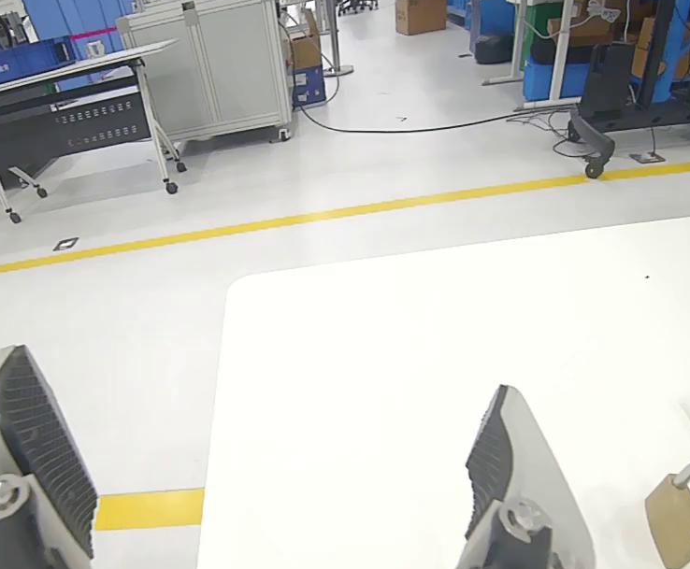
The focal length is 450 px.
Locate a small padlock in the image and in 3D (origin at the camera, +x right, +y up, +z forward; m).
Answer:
(677,526), at (0.186, -0.133, 0.248)

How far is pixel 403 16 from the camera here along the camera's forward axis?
17.695 ft

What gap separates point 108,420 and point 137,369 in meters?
0.21

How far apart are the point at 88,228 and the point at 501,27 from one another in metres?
3.78

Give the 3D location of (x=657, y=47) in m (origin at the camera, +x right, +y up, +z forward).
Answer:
(1.454, 1.100, 2.408)

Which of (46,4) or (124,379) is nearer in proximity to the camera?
(124,379)

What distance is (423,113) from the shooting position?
3122mm

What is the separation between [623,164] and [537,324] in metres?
2.25

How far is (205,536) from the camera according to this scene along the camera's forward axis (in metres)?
0.27

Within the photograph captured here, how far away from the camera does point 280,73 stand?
279.3cm

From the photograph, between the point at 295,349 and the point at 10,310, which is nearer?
the point at 295,349

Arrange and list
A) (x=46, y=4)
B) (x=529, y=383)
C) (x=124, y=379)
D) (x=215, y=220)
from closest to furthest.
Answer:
(x=529, y=383), (x=124, y=379), (x=215, y=220), (x=46, y=4)

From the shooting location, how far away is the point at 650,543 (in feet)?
0.86

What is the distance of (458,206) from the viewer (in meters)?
2.12

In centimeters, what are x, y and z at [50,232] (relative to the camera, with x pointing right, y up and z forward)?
(-156.5, 30.2, 225.0)

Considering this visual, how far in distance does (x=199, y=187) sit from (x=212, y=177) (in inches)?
5.31

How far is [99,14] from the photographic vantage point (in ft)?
11.92

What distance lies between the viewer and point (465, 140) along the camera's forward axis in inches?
105.53
